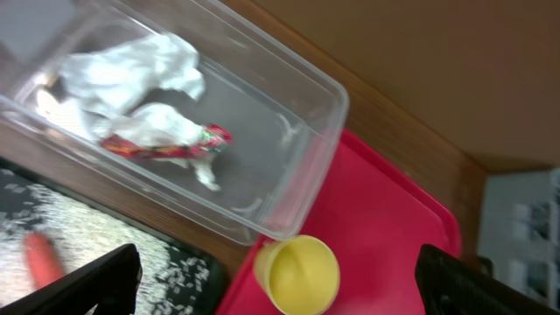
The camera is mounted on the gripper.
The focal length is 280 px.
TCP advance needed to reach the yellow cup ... 0.17 m
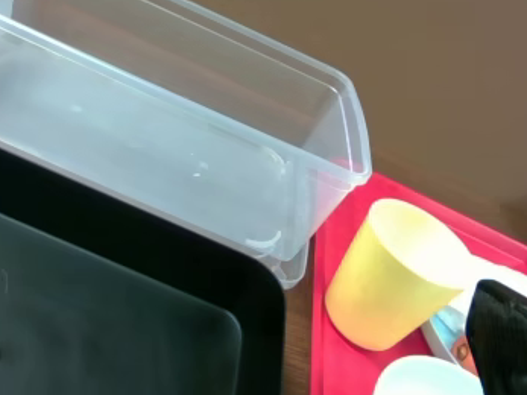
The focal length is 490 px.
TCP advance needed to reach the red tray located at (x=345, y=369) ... 0.14 m
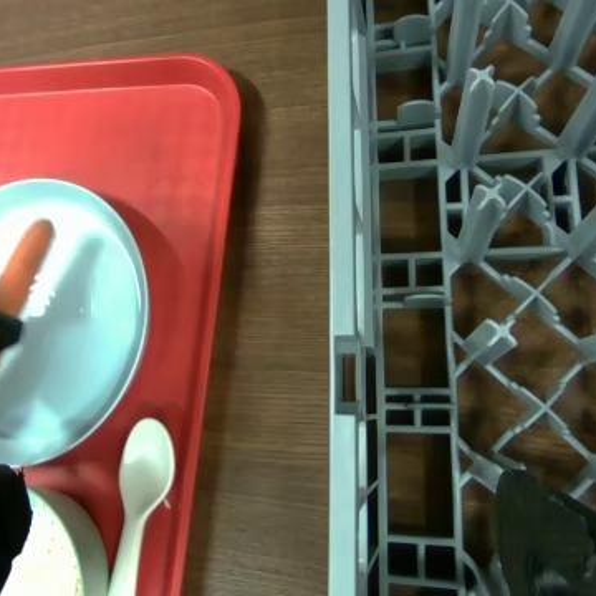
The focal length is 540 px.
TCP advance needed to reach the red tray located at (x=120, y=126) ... 0.31 m
